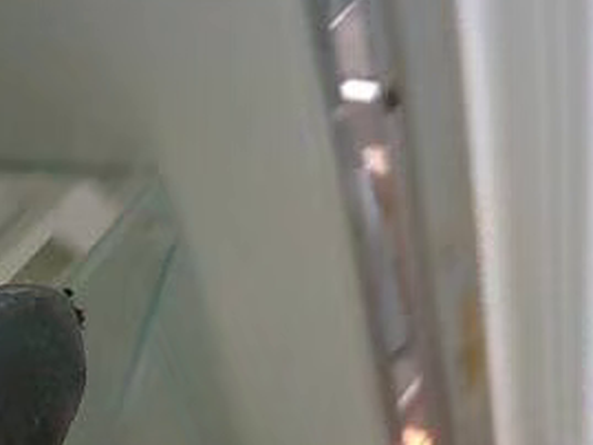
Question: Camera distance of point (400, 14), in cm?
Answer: 32.2

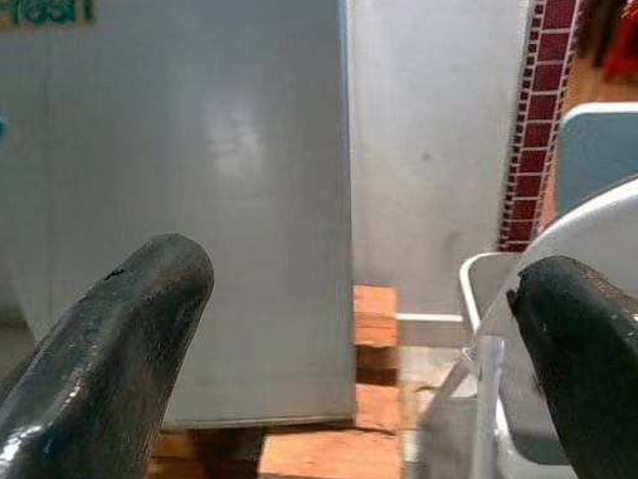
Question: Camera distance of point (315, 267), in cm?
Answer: 62.7

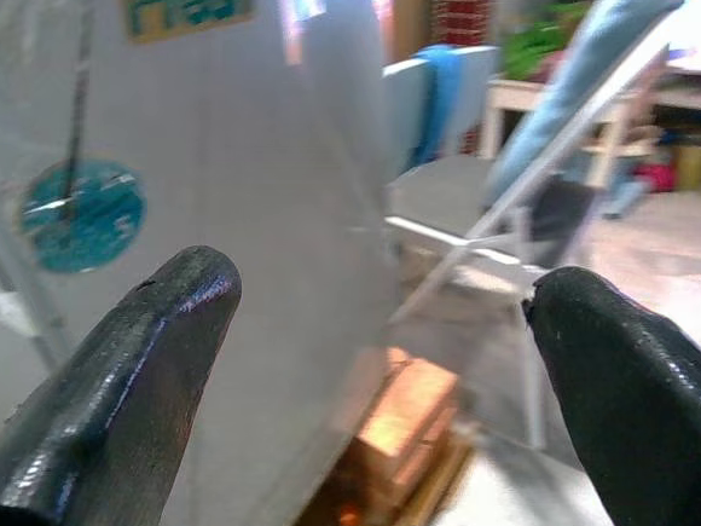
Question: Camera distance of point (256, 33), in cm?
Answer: 37.6

